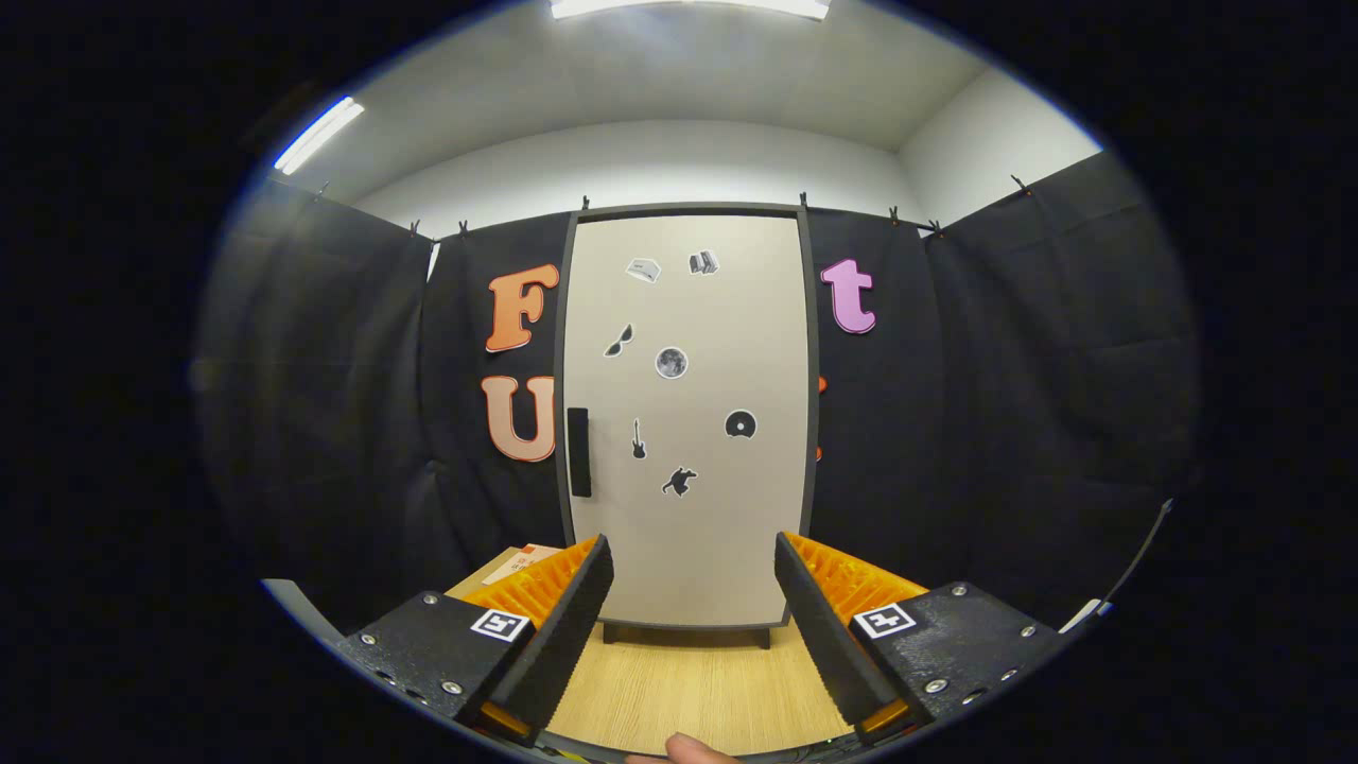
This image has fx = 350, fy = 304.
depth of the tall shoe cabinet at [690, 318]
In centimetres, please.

44.3 cm

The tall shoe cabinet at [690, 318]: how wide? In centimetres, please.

34.6 cm

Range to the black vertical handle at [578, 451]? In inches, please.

17.9 in

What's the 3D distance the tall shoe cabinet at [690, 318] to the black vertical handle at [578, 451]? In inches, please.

10.0 in

